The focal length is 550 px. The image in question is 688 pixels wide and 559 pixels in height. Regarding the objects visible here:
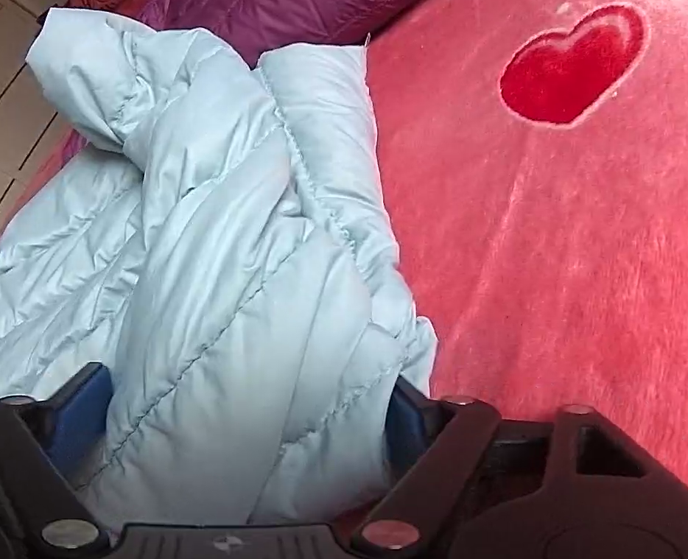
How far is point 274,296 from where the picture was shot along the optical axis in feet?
0.410

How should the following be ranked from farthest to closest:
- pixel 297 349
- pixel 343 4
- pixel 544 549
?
1. pixel 343 4
2. pixel 297 349
3. pixel 544 549

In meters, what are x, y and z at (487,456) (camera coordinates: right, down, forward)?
(0.024, 0.028, 0.083)

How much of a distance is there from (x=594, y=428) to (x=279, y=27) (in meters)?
0.333

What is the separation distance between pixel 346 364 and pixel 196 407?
0.116 feet

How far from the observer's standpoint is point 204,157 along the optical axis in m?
0.148

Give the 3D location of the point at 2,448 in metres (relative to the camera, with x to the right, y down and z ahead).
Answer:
(-0.050, 0.027, 0.068)

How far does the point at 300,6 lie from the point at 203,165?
0.778 feet

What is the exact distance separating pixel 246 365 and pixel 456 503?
0.206 ft

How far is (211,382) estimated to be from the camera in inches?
4.55

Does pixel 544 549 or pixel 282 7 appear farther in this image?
pixel 282 7

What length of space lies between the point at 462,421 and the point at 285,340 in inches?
1.84

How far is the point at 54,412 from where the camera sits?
0.317ft

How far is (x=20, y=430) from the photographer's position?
75mm

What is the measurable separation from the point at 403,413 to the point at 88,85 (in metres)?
0.145

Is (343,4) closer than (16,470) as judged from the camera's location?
No

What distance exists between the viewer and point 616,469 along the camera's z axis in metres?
0.080

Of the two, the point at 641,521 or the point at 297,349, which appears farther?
the point at 297,349

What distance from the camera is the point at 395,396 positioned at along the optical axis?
11.9 centimetres

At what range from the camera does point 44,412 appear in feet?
0.306

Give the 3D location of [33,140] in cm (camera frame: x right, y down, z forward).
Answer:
(-148.4, -67.3, 226.9)

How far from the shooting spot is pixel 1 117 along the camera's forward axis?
2.150 metres

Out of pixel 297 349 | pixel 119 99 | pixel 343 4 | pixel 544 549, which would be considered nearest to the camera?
pixel 544 549
